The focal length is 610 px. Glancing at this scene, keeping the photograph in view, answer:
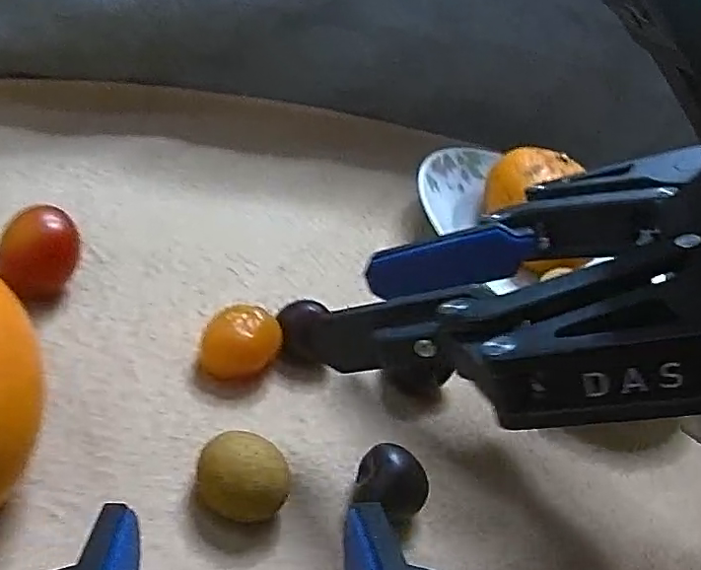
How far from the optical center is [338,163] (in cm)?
33.2

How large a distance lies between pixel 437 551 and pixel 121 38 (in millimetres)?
261

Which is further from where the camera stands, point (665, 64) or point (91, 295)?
point (91, 295)

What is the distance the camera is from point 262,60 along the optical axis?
0.299 meters

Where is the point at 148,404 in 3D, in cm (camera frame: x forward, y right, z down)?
(17.8, -6.3, 3.7)

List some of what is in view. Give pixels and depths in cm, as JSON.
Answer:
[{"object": "small tan fruit", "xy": [243, 475], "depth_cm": 15.3}]

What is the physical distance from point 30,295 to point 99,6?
148 millimetres

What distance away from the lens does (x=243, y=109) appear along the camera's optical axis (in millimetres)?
315

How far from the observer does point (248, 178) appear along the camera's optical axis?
293 millimetres

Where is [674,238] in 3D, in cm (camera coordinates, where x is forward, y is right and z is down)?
(13.0, 7.8, -1.3)

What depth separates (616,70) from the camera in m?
0.382

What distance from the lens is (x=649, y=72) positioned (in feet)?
1.275

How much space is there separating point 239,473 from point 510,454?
114 millimetres

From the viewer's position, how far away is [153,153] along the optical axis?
0.915 feet

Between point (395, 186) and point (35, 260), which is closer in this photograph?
point (35, 260)

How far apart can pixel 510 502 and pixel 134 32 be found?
26.3cm

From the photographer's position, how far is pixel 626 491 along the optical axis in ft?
0.750
